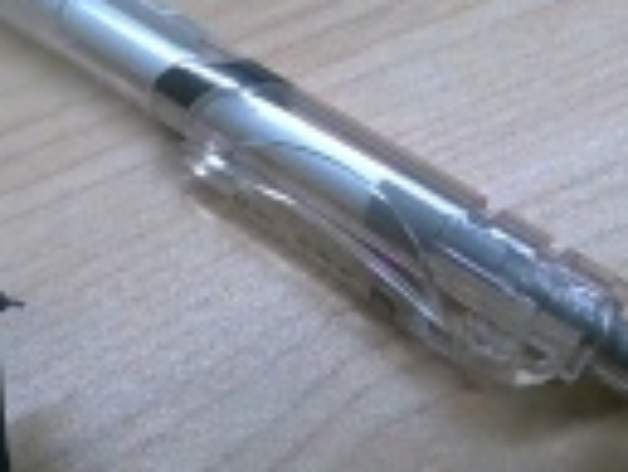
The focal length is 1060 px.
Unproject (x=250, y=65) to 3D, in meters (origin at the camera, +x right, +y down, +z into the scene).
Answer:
(-0.008, -0.020, 0.127)

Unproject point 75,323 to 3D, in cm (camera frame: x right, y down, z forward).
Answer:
(-2.6, 1.0, 11.4)

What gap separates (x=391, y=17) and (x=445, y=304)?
0.045m

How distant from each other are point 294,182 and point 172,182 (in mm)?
15

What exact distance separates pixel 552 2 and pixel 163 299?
0.068 meters

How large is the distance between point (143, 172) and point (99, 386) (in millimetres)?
28

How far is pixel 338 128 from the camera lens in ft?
0.400

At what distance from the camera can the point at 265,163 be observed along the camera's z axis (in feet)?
0.396

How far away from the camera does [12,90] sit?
13.0 cm

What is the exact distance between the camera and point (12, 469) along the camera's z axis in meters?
0.105

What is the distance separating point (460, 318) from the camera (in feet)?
0.373

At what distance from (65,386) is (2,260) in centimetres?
1.8

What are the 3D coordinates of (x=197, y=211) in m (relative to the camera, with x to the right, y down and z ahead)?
(-0.014, -0.003, 0.123)

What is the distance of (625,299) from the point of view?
4.56 inches

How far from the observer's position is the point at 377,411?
0.112 m

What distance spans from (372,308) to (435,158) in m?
0.023

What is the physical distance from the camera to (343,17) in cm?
14.1

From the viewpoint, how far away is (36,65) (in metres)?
0.133
